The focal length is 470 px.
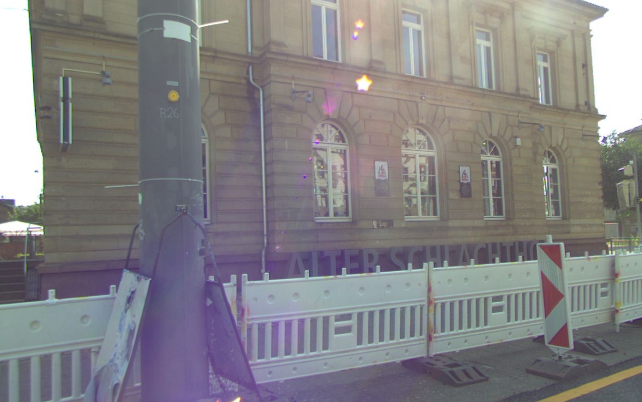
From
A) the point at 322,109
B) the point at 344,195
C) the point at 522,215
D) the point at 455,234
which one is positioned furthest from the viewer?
the point at 522,215

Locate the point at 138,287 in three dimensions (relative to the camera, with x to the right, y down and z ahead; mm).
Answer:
(-4177, 1905, 10539)

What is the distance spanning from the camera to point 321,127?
13349mm

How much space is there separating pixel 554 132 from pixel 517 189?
3.76 metres

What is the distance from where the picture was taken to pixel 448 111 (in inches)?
612

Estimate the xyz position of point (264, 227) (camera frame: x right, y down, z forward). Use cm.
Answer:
(-150, 66, 1239)

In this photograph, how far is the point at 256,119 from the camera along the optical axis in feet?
41.0

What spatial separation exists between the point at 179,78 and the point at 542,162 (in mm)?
18071

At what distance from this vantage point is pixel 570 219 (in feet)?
63.4

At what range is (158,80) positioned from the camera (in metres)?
3.14

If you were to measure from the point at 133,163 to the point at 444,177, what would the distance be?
9.49m

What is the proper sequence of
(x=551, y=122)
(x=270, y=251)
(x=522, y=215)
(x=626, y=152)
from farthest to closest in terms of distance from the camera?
(x=626, y=152)
(x=551, y=122)
(x=522, y=215)
(x=270, y=251)

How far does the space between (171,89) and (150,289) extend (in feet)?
27.9

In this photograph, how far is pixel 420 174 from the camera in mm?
15139

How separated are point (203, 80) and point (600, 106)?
71.3 ft

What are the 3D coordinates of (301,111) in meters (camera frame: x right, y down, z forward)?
(-0.53, -2.27, 12.62)

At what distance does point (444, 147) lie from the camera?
15.4 m

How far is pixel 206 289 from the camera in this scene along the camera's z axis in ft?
37.1

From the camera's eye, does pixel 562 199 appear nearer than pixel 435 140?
No

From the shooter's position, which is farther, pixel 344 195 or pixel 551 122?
pixel 551 122

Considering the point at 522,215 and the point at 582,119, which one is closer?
the point at 522,215

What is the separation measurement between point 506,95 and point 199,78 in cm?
1562

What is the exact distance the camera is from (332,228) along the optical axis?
12.9m
